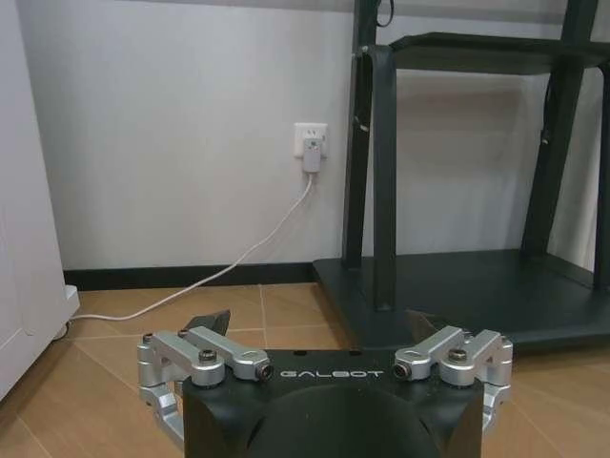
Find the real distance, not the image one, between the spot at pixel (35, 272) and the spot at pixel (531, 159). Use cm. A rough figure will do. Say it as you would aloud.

One hundred twenty-two centimetres.

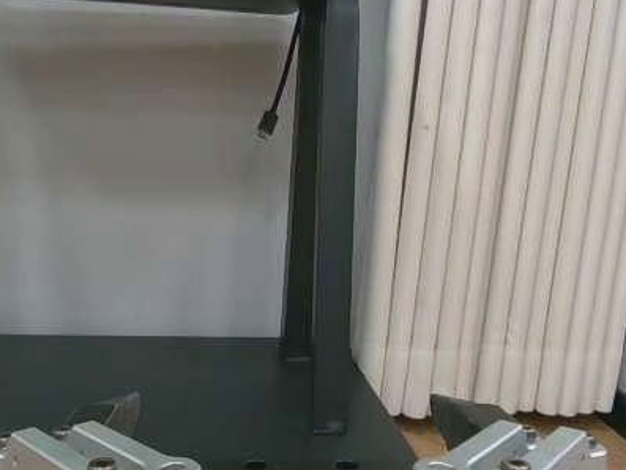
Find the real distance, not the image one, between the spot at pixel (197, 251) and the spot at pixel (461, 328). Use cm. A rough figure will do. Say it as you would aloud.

Forty centimetres.

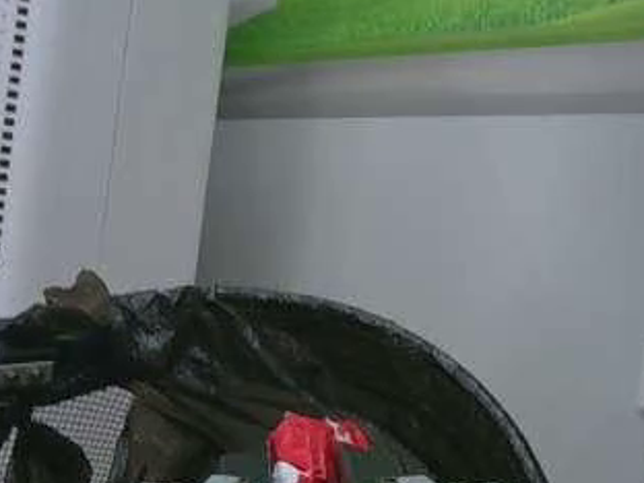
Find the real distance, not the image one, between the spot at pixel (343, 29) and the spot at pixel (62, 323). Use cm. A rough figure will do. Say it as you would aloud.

Ninety-seven centimetres.

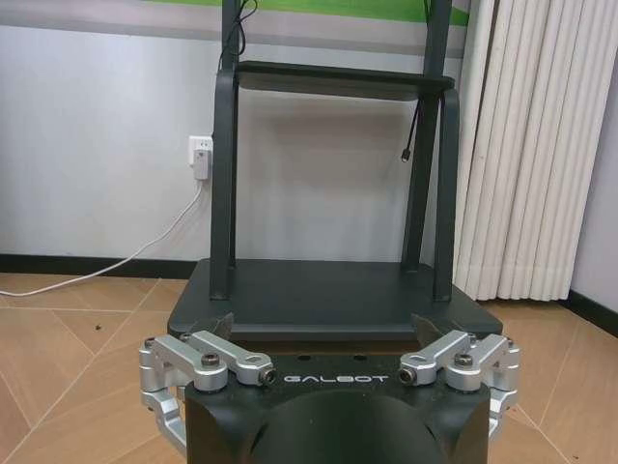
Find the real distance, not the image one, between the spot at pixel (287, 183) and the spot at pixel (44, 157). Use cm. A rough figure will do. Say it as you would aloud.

Seventy centimetres.

